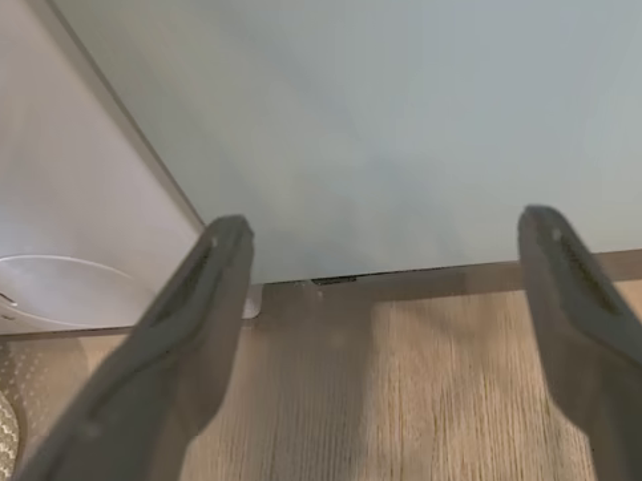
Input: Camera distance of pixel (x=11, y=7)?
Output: The depth is 23.8cm.
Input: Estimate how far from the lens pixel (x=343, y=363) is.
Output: Depth: 47.3cm.
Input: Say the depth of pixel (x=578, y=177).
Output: Pixel (x=578, y=177) sits about 31.3cm away.
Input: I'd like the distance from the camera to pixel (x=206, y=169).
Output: 31.9cm, roughly.
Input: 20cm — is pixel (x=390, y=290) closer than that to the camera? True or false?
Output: False
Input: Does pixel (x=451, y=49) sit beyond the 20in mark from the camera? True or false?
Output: False
